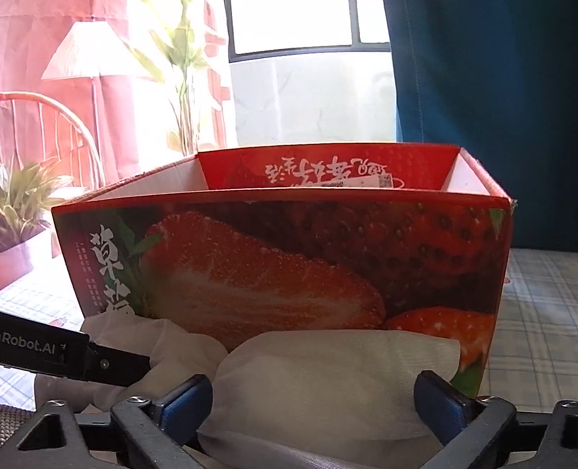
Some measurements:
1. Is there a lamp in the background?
Yes, on the left
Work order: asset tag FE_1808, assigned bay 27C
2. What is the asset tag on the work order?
FE_1808
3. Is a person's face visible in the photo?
No
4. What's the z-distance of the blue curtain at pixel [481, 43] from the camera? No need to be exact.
38 centimeters
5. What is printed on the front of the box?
It has large pictures of red strawberries with white writing at the left.
